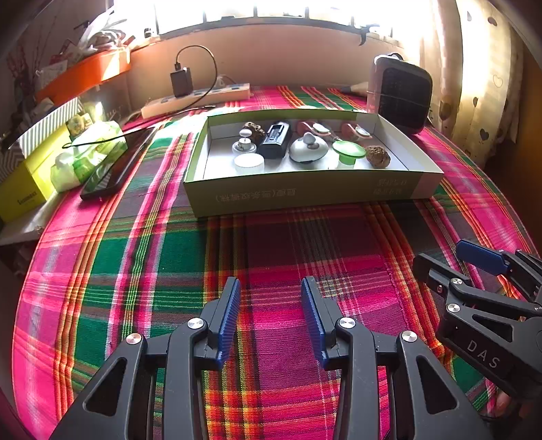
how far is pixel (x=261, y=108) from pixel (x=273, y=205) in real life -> Looks like 25.8 centimeters.
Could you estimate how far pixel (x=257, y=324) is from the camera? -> 11.1 centimeters or so.
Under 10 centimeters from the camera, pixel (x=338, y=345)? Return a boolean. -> true
